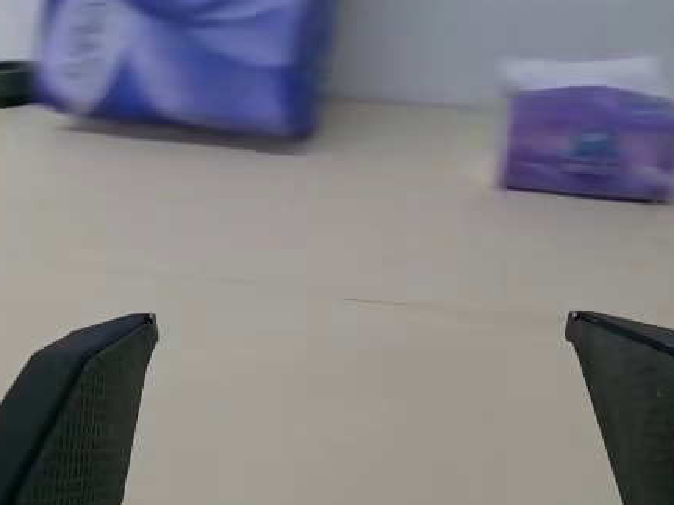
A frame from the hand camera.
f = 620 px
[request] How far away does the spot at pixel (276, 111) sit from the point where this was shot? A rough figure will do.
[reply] Depth: 491 millimetres.
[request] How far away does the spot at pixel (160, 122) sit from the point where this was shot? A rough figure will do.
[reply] Depth: 519 millimetres.
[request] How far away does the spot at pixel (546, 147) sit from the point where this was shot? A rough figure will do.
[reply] Depth: 454 millimetres.
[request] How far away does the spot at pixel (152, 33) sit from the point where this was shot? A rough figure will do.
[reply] Depth: 506 millimetres.
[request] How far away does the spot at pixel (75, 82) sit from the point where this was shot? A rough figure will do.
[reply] Depth: 518 millimetres.
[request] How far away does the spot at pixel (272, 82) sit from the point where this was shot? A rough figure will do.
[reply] Depth: 490 millimetres.
